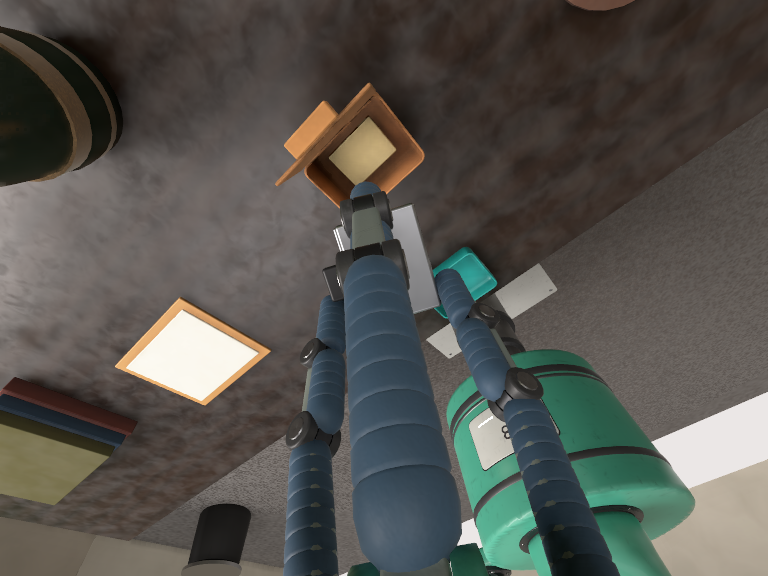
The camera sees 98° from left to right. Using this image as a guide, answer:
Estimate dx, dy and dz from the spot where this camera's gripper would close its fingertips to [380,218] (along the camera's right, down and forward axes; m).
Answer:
(-0.002, -0.017, -0.063)

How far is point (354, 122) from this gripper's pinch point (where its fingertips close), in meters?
0.314

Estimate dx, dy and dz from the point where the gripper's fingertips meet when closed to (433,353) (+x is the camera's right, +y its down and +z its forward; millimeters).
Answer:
(265, 358, 1605)

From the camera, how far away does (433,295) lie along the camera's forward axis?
0.611 ft

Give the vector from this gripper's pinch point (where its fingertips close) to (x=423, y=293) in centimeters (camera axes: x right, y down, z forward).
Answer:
(2.2, 0.9, 1.0)

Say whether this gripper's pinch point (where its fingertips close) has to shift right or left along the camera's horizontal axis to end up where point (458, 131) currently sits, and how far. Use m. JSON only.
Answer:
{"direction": "right", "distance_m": 0.097}

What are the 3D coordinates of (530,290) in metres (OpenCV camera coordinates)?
(0.517, 0.009, 1.171)

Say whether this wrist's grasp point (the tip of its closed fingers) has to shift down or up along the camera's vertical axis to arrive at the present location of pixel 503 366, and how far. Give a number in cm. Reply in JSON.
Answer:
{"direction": "down", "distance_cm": 3.8}

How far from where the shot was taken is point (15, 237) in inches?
18.05

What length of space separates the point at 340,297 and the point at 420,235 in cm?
5.6

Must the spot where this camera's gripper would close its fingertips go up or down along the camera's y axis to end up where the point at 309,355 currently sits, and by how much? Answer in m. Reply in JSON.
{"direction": "down", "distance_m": 0.039}

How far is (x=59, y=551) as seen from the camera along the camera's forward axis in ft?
7.807

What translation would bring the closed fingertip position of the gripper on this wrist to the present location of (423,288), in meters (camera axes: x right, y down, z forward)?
(0.022, 0.007, 0.010)

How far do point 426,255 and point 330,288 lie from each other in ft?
0.184

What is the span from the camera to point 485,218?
20.18 inches

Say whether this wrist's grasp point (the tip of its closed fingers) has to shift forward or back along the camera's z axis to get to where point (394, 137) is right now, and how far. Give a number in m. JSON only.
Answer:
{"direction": "forward", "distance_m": 0.254}

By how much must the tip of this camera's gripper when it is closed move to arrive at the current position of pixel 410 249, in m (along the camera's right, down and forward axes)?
(0.014, -0.015, 0.006)

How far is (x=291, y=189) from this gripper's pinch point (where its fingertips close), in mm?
335

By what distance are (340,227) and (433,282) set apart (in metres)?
0.059

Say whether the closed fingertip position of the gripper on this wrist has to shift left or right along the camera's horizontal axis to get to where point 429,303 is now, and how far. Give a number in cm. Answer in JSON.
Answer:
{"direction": "right", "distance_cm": 2.5}
